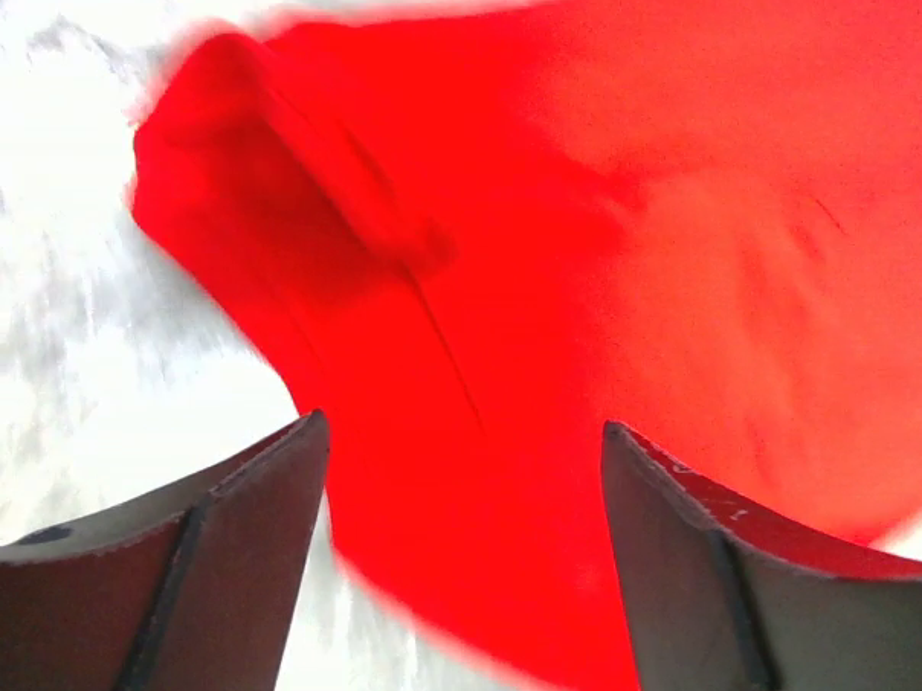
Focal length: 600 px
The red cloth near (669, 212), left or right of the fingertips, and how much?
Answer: 8.3 centimeters right
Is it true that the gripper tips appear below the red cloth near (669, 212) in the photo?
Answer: yes
